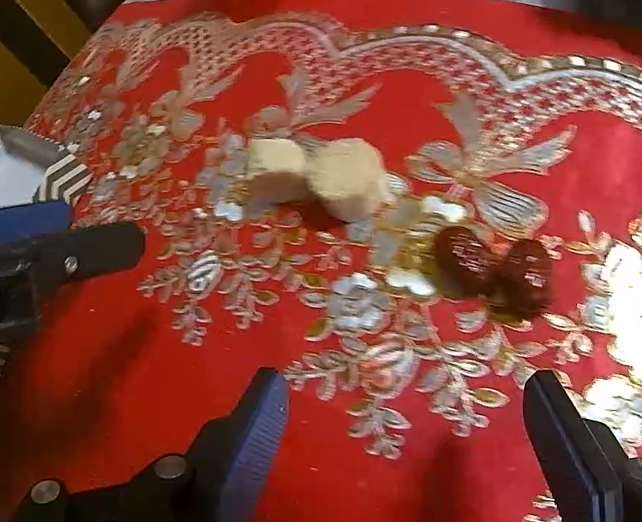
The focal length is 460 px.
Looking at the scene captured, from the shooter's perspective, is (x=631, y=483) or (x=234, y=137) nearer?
(x=631, y=483)

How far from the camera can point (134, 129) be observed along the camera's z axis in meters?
0.313

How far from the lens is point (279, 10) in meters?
0.305

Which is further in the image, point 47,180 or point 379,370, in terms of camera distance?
point 47,180

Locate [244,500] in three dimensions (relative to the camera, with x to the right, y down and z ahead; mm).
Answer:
(-17, 48, 84)

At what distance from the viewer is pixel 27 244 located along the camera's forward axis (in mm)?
127

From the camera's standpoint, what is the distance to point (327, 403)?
0.177m

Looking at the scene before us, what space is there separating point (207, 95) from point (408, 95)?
14.2 centimetres

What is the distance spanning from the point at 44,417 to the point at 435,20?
1.129ft

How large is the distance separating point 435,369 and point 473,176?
8.7 cm

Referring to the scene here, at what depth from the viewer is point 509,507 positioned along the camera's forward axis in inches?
5.32

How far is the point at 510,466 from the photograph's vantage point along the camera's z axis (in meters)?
0.141

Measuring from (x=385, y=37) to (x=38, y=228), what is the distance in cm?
22.2

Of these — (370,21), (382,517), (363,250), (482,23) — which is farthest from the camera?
(370,21)

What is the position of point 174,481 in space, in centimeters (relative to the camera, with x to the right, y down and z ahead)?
(-2.9, 4.1, 7.7)

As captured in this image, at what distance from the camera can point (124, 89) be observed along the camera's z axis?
348 mm

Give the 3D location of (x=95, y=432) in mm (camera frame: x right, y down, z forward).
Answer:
(-129, 93, 220)

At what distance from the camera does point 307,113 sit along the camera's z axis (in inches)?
9.69

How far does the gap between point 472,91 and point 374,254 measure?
99 mm

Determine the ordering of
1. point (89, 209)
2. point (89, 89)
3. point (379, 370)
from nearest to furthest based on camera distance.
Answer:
1. point (379, 370)
2. point (89, 209)
3. point (89, 89)

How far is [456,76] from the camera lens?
218 mm

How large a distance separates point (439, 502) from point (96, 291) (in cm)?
22.4
